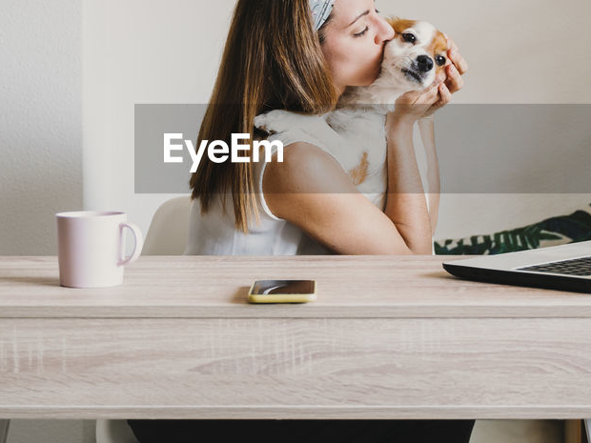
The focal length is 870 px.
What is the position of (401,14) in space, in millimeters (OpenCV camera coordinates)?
(250, -486, 2011)

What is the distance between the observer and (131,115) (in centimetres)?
204

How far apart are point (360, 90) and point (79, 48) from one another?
1.82 ft

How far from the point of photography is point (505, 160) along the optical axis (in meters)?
2.06

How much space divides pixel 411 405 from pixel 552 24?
1.36 m

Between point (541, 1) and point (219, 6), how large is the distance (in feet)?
2.49

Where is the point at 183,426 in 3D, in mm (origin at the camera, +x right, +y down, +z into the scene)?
(-152, 277, 1218)

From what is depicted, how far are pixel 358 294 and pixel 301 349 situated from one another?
9 cm

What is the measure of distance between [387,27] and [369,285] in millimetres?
995

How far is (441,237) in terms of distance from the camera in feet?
6.85

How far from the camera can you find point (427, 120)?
2037 mm

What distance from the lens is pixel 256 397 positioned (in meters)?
0.93

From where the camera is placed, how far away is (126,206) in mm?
2072

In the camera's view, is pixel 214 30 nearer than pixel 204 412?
No

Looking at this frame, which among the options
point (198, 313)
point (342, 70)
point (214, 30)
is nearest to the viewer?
point (198, 313)

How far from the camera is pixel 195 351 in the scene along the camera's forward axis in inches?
36.3

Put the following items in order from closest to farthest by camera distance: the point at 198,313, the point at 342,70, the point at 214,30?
1. the point at 198,313
2. the point at 342,70
3. the point at 214,30

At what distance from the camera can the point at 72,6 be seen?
5.44 feet

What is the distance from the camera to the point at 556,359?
0.91m

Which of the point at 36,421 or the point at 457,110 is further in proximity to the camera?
the point at 457,110

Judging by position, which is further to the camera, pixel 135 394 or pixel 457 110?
pixel 457 110

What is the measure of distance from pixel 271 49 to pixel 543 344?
79 cm

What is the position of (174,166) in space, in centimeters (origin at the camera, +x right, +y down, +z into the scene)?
(-29, -13, 207)
